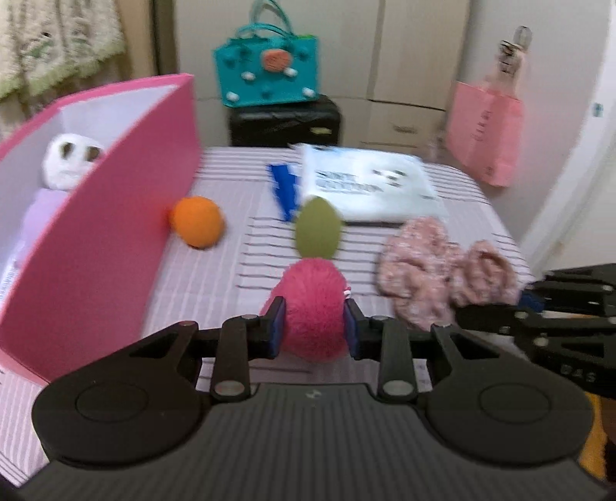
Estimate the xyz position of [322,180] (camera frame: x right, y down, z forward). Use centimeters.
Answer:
(1.0, -5.1, 25.2)

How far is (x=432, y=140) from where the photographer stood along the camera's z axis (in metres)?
1.08

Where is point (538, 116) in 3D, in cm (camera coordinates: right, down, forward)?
(60.8, -32.5, 53.6)

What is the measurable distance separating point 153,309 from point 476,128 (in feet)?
3.07

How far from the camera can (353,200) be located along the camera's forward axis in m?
0.24

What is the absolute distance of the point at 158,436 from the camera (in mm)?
39

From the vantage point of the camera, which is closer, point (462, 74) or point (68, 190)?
point (68, 190)

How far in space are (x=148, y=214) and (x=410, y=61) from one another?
1072mm

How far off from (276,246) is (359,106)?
3.147 feet

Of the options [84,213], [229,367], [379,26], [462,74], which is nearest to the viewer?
[229,367]

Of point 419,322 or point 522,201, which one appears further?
point 522,201

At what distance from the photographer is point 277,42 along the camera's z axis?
671 mm

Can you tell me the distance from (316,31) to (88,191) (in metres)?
0.97

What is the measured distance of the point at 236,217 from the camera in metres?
0.26

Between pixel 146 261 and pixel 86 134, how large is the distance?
0.784ft

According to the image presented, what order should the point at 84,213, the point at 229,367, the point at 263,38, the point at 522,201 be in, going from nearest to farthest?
the point at 229,367 < the point at 84,213 < the point at 522,201 < the point at 263,38

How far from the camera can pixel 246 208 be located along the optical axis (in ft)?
0.88

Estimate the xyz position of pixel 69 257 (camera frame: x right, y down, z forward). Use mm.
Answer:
(-109, 9, 95)

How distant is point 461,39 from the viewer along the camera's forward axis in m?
0.80

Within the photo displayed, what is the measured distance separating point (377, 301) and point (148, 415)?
0.593ft

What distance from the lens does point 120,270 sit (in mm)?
146

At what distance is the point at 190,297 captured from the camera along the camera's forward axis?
19.4 centimetres

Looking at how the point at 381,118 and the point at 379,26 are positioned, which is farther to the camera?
the point at 381,118
